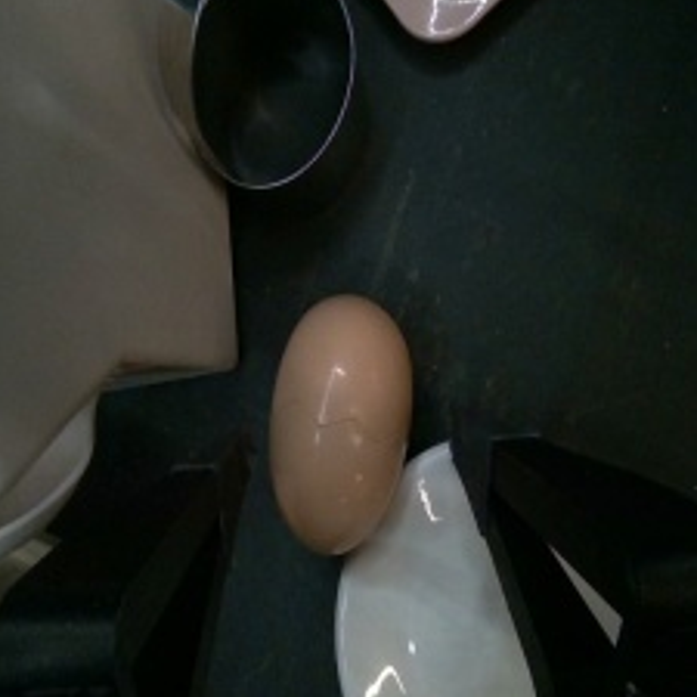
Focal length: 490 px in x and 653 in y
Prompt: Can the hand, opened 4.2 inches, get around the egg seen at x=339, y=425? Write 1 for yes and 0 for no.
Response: 1

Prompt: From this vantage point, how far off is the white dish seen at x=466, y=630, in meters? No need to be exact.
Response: Roughly 0.16 meters

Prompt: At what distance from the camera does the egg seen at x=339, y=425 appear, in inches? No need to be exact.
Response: Roughly 6 inches

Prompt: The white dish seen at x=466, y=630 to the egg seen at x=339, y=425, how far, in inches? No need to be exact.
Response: Roughly 3 inches

